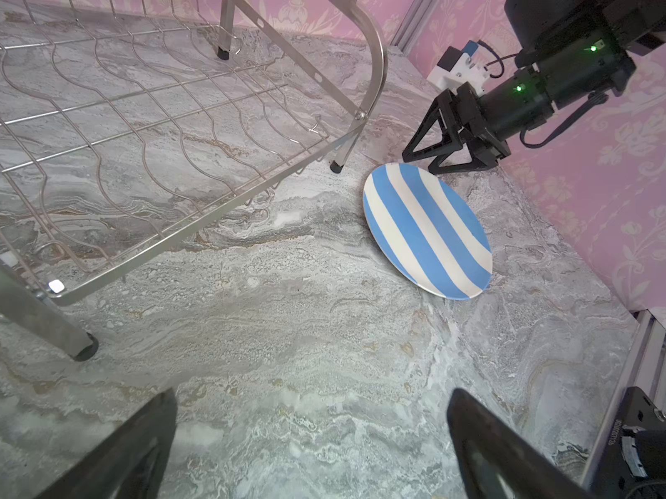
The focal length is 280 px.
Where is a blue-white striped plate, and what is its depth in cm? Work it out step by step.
Location: (427, 231)
Opposite edges: (370, 174), (484, 288)
Size in the image = sqrt((484 - 370)^2 + (288 - 174)^2) = 161 px
Physical size ≈ 20.1 cm
Depth = focal length * physical size / size in the image = 280 * 20.1 / 161 = 35.0 cm
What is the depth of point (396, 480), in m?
0.222
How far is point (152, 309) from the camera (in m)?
0.218
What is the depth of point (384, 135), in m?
0.465
